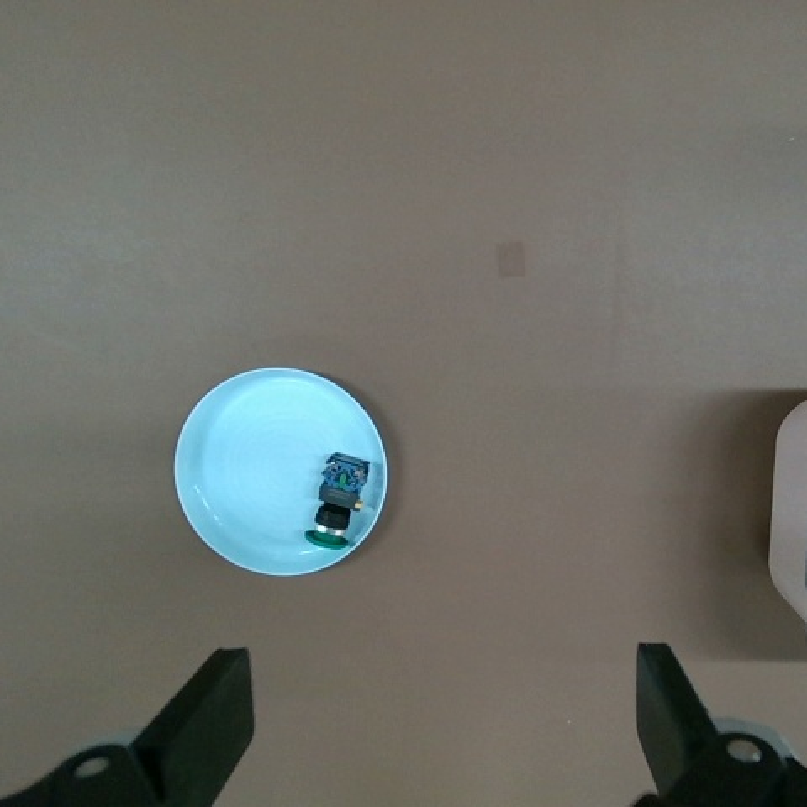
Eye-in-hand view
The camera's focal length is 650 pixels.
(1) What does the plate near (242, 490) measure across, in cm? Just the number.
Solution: 18.4
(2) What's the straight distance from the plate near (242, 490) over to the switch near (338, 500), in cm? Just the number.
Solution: 9.4
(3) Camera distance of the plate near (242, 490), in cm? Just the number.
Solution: 57.8
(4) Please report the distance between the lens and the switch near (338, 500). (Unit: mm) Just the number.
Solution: 555
